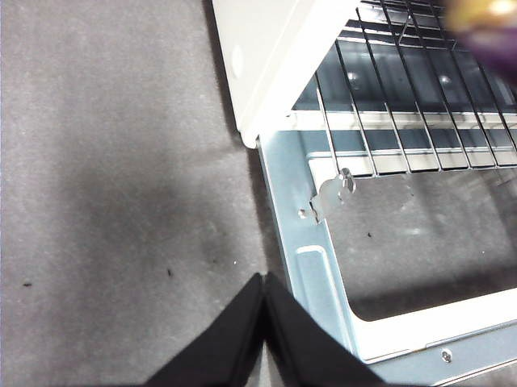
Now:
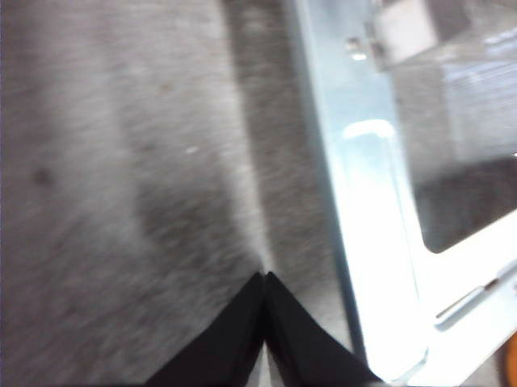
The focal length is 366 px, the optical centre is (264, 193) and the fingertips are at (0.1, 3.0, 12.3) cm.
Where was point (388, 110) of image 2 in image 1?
[322, 241]
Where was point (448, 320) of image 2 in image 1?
[377, 363]
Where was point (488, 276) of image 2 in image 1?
[414, 344]
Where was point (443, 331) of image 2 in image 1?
[373, 367]
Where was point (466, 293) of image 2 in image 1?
[394, 351]
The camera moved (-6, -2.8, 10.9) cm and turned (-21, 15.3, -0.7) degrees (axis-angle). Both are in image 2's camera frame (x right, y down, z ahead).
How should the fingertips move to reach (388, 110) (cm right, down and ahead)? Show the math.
In image 1: (322, 241)
Lens distortion: small
With the camera's turn undone = (322, 241) rotated by (21, -15.3, 0.7) degrees = (223, 104)
Shift in x = 223 − 388 = -165 px
Pixels from centre = 223 − 264 = -41 px
Depth = (focal length × move right − pixels from centre × move ahead) ÷ shift = (366 × (-6) − (-41) × 10.9) ÷ (-165) = (-2196 − (-446.9)) ÷ (-165) = -1749.1 ÷ (-165) = 10.6 cm
Right of the camera = (x − centre x) × depth ÷ focal length = (388 − 264) × 10.6 ÷ 366 = 3.6 cm
Down from the camera = (y − centre y) × depth ÷ focal length = (110 − 193) × 10.6 ÷ 366 = -2.4 cm
From the fingertips = (right, down, depth) − fingertips = (3.6, -2.4, 10.6) − (0.1, 3.0, 12.3) = (3.5, -5.4, -1.7) cm
Between the fingers? no
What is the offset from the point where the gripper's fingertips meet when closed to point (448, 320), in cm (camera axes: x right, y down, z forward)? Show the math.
In image 1: (377, 363)
Lens distortion: small
With the camera's turn undone = (377, 363) rotated by (21, -15.3, 0.7) degrees = (269, 214)
Shift in x = 269 − 448 = -179 px
Pixels from centre = 269 − 264 = 5 px
Depth = (focal length × move right − pixels from centre × move ahead) ÷ shift = (366 × (-6) − 5 × 10.9) ÷ (-179) = (-2196 − 54.5) ÷ (-179) = -2250.5 ÷ (-179) = 12.6 cm
Right of the camera = (x − centre x) × depth ÷ focal length = (448 − 264) × 12.6 ÷ 366 = 6.3 cm
Down from the camera = (y − centre y) × depth ÷ focal length = (320 − 193) × 12.6 ÷ 366 = 4.4 cm
From the fingertips = (right, down, depth) − fingertips = (6.3, 4.4, 12.6) − (0.1, 3.0, 12.3) = (6.2, 1.4, 0.3) cm
Between the fingers? no
